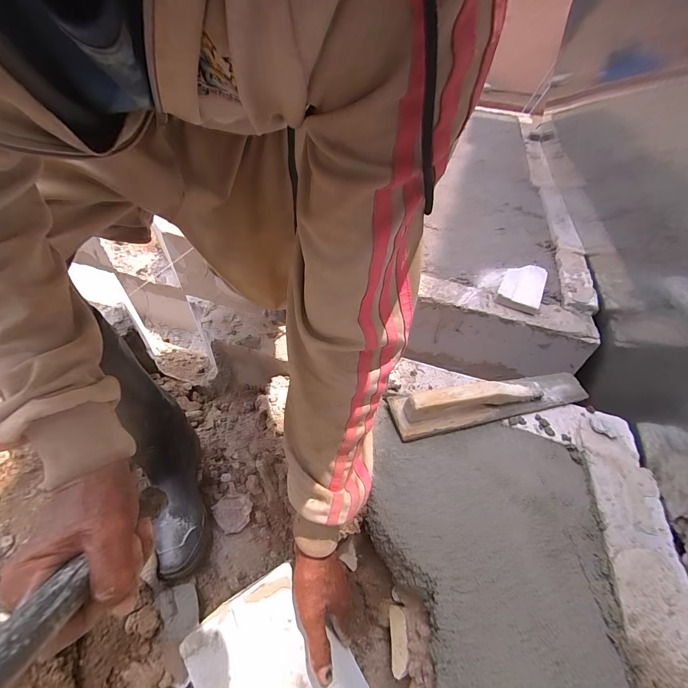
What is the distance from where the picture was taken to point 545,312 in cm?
79.9

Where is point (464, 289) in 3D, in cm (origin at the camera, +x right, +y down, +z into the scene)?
(30.4, -13.9, 83.3)

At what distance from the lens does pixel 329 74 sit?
16.0 centimetres

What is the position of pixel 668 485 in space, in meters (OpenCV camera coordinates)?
(0.496, 0.216, 0.504)

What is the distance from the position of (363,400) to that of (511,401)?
375 millimetres

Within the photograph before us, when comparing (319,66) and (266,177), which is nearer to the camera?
(319,66)

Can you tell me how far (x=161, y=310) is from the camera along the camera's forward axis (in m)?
1.182

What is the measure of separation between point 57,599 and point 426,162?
0.336 m

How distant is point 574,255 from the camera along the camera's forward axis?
0.959 meters

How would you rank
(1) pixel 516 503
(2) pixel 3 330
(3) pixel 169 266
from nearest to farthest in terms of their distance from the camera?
(2) pixel 3 330 → (1) pixel 516 503 → (3) pixel 169 266

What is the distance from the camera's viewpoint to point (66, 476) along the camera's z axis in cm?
25.0

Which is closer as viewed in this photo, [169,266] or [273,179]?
[273,179]

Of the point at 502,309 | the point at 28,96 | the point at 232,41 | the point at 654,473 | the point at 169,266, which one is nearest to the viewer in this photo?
the point at 232,41

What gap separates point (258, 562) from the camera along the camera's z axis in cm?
55.0

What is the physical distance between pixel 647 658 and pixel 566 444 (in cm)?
27.0

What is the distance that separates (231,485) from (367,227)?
60.0 centimetres

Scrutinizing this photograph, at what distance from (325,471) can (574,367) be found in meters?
0.784

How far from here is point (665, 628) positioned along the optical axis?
39.6 cm

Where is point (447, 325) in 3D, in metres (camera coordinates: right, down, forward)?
(0.262, -0.048, 0.836)

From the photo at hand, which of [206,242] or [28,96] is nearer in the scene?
[28,96]

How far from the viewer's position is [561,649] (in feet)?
1.245

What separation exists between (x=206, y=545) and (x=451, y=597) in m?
0.408

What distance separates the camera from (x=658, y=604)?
1.352ft
